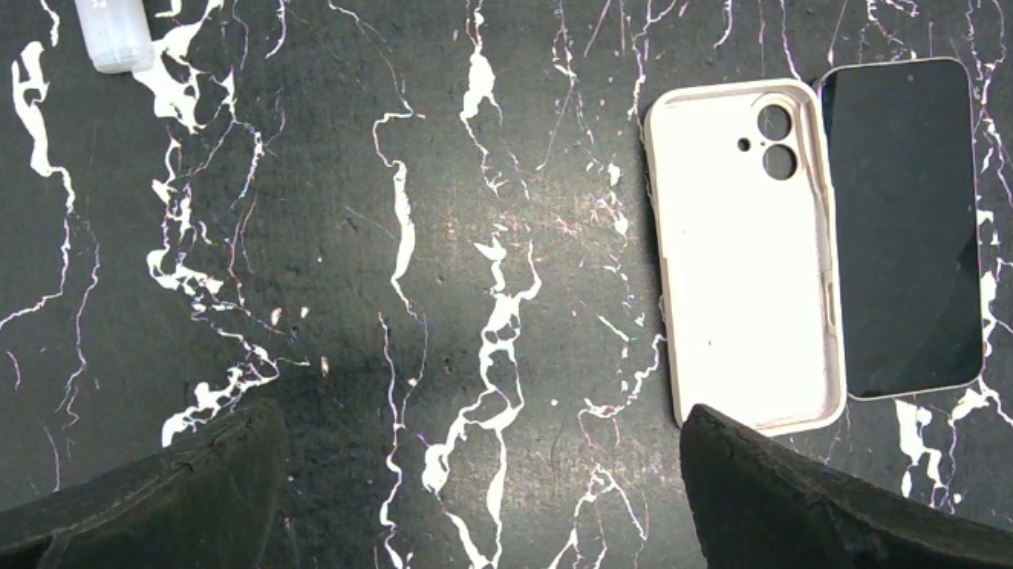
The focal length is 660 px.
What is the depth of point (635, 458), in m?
0.291
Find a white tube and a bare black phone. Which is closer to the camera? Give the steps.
White tube: at (109, 16), depth ≈ 24.9 cm
Bare black phone: at (909, 225), depth ≈ 28.7 cm
Comparison: 24.9 < 28.7
Answer: white tube
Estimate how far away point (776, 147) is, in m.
0.287
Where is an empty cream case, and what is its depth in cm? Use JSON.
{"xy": [750, 257], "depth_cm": 28.7}
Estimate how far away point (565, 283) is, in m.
0.283
